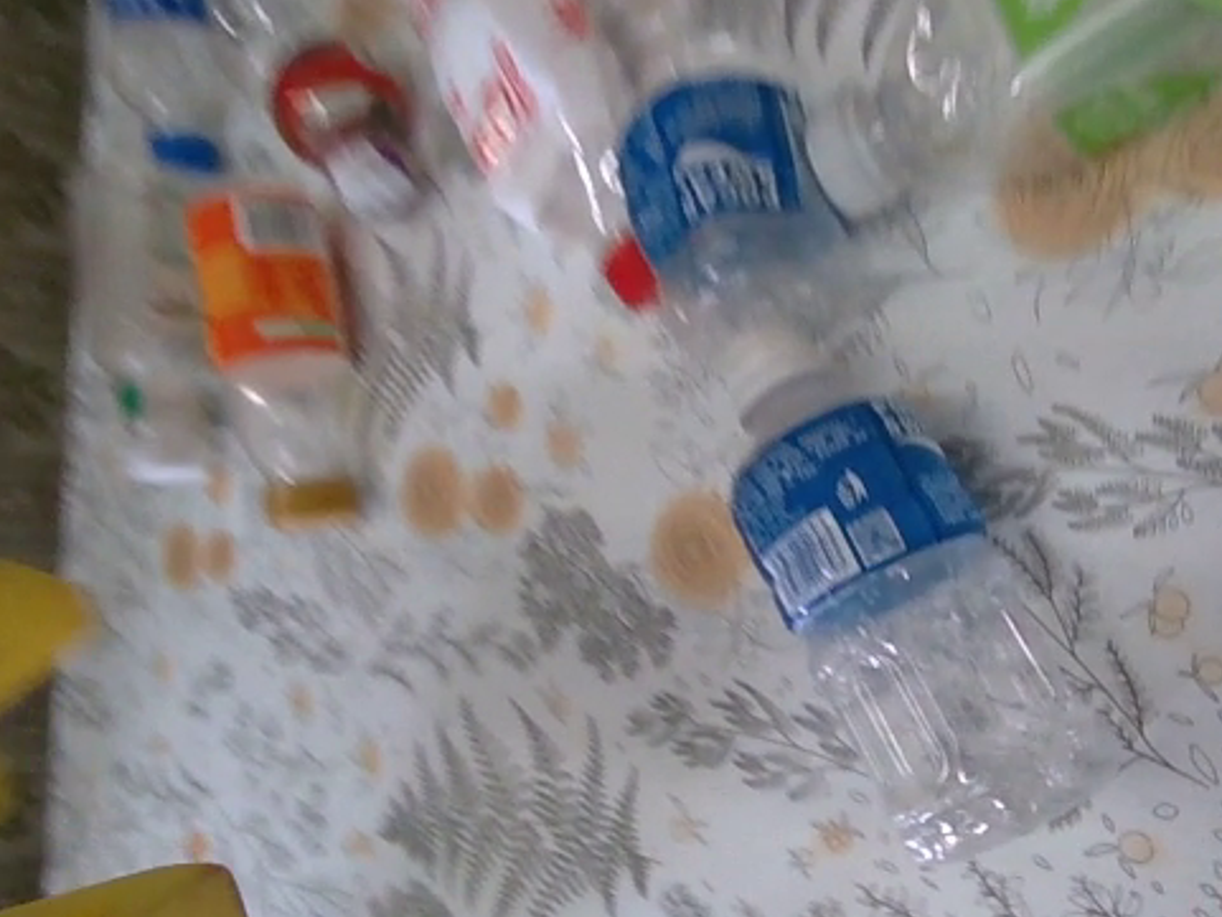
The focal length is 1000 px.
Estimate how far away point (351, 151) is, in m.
0.415
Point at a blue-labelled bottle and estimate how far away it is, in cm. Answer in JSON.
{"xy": [938, 674], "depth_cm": 31.3}
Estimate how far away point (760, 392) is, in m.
0.296
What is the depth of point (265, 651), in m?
0.514
